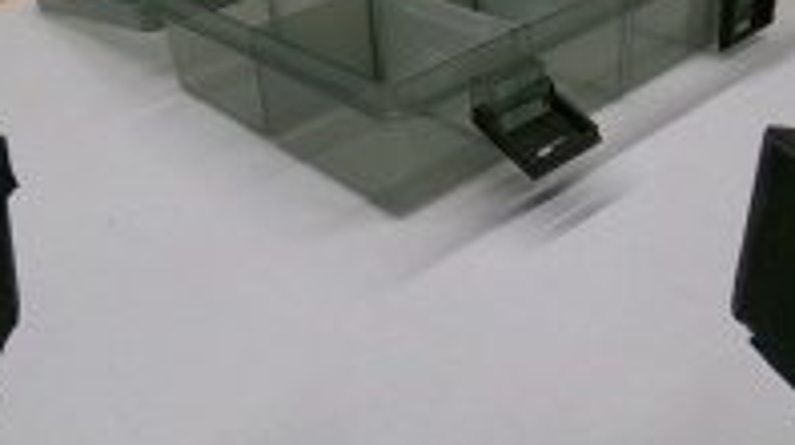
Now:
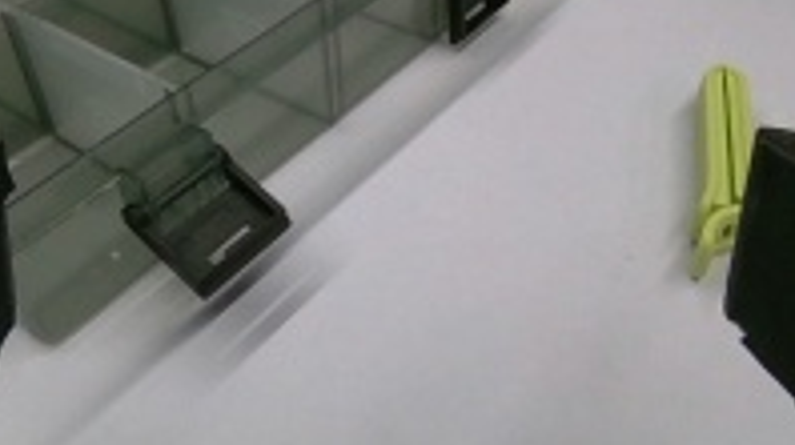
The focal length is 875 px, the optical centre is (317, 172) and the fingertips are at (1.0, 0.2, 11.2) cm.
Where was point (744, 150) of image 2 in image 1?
out of view
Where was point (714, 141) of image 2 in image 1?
out of view
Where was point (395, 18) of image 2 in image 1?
[667, 29]
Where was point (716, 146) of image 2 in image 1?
out of view
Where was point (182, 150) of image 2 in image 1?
[518, 75]
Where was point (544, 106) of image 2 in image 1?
out of view
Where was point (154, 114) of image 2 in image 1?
[501, 42]
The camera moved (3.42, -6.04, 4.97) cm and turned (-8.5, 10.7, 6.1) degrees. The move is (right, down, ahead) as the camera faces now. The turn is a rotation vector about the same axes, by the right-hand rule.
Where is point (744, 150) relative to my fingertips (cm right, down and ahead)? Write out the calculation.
Match in image 1: out of view, so can't triangulate
Depth ≈ 20.0 cm
Right of the camera = (x - centre x) × depth / focal length = (744 - 317) × 20.0 / 875 = 9.8 cm
Down from the camera = (y - centre y) × depth / focal length = (150 - 172) × 20.0 / 875 = -0.5 cm
Offset = (right, down, depth) - fingertips = (9.8, -0.5, 20.0) - (1.0, 0.2, 11.2) = (8.8, -0.7, 8.8) cm
Between the fingers? no
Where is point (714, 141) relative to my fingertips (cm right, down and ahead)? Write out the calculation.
Match in image 1: out of view, so can't triangulate
Depth ≈ 20.3 cm
Right of the camera = (x - centre x) × depth / focal length = (714 - 317) × 20.3 / 875 = 9.2 cm
Down from the camera = (y - centre y) × depth / focal length = (141 - 172) × 20.3 / 875 = -0.7 cm
Offset = (right, down, depth) - fingertips = (9.2, -0.7, 20.3) - (1.0, 0.2, 11.2) = (8.2, -0.9, 9.1) cm
Between the fingers? no
